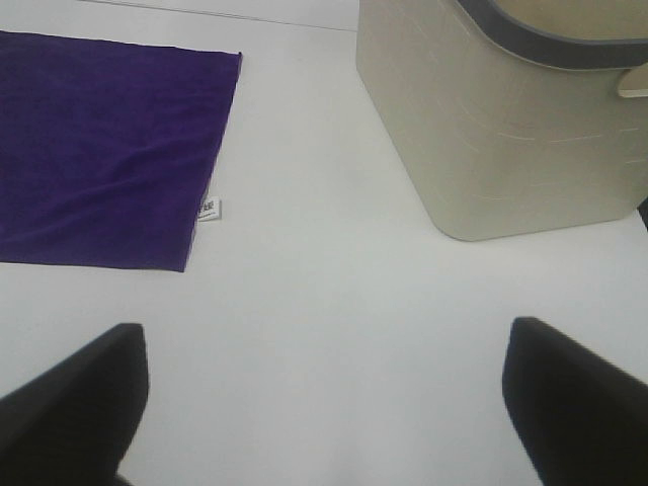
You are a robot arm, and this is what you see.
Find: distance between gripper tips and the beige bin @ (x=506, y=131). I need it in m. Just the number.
0.279
